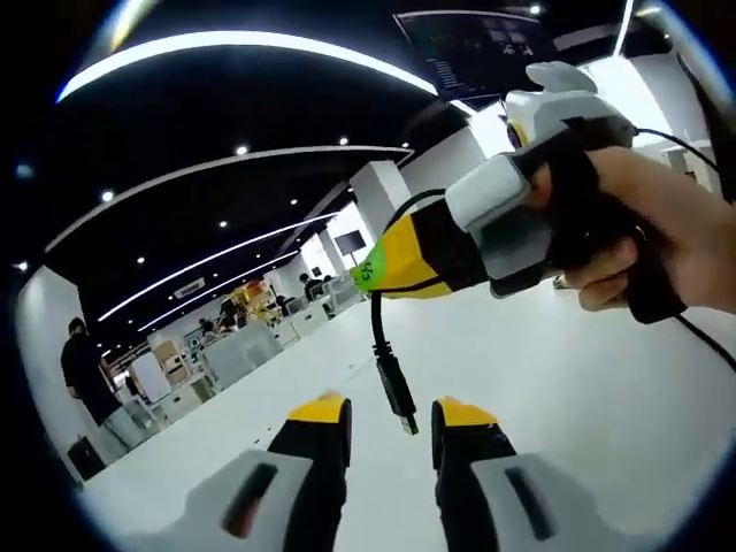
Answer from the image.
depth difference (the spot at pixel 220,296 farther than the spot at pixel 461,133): 1.14 meters
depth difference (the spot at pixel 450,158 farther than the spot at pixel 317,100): 2.29 meters
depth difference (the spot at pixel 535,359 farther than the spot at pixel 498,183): 0.14 meters
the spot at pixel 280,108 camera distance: 1.95 meters
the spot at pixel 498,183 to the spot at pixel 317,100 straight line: 3.02 meters
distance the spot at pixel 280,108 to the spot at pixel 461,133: 3.52 meters
